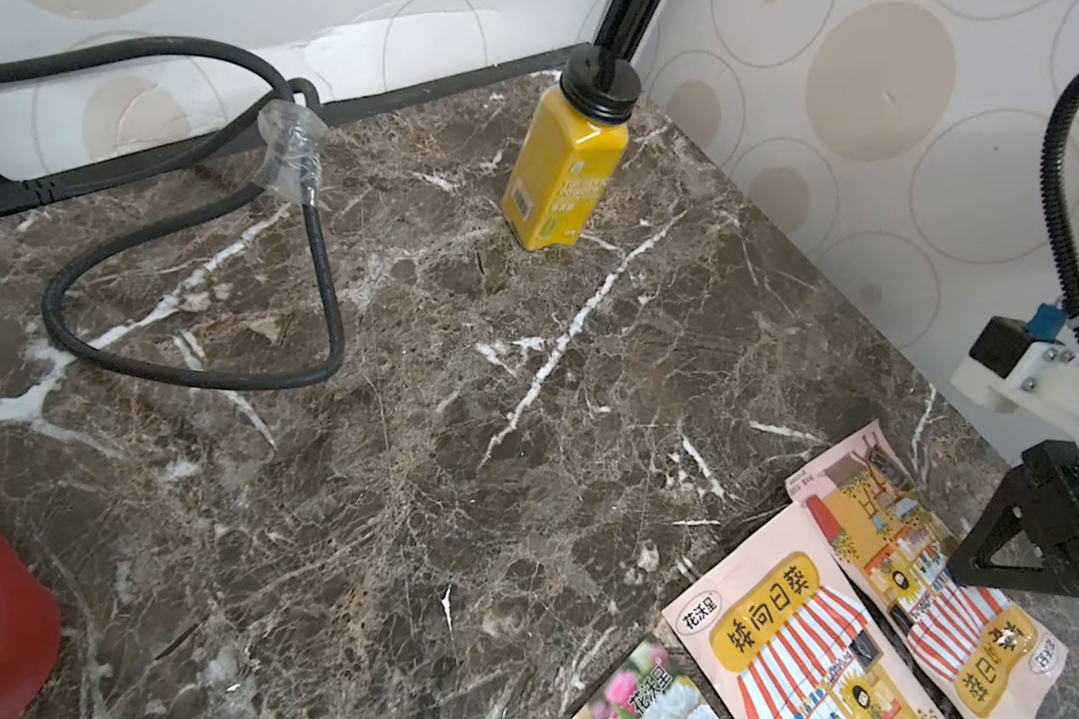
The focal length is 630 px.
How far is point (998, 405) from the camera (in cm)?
37.2
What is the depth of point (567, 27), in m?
0.57
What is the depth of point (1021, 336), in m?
0.36
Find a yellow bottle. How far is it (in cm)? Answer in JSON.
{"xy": [575, 142], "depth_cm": 33.9}
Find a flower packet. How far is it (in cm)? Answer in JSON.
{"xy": [989, 655], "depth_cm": 37.3}
